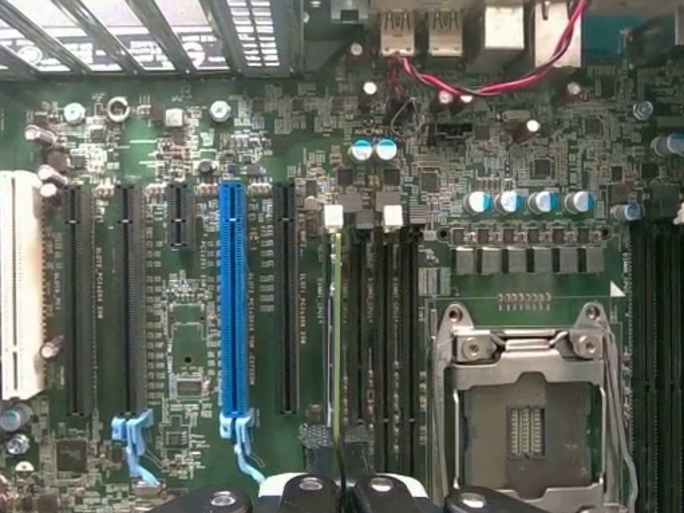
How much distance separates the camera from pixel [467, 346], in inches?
In this image, the depth of pixel [467, 346] is roughly 8.2in.
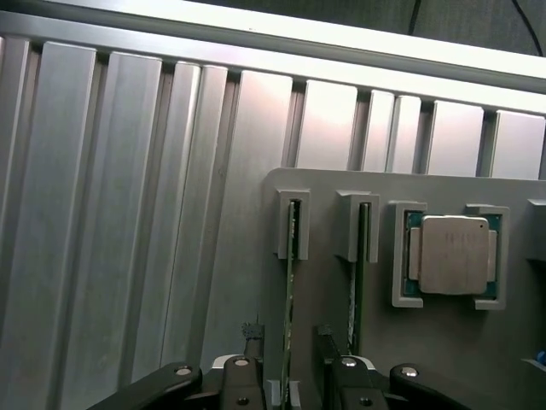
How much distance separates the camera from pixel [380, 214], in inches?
In this image, the depth of pixel [380, 214] is roughly 7.7in.
